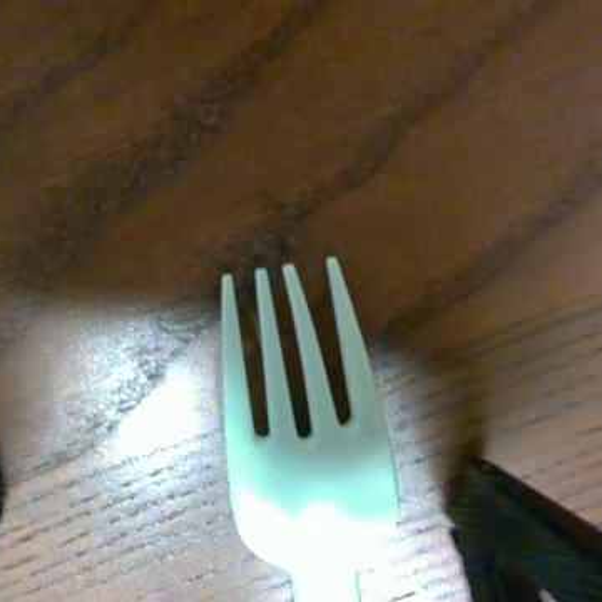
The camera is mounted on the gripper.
how much to move the arm left or right and up or down so it lines up with the white plastic fork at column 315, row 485
Reply in plain English. To line the gripper up with the white plastic fork, it should move 14 millimeters to the right and 12 millimeters up.
